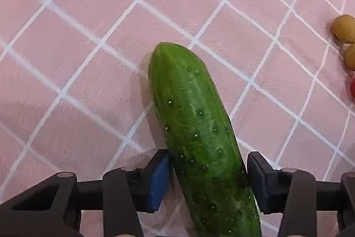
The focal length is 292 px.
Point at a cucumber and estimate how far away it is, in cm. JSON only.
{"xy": [199, 140], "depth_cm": 13.6}
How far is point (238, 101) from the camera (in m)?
0.193
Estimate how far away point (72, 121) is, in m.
0.152
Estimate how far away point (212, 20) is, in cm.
19.6
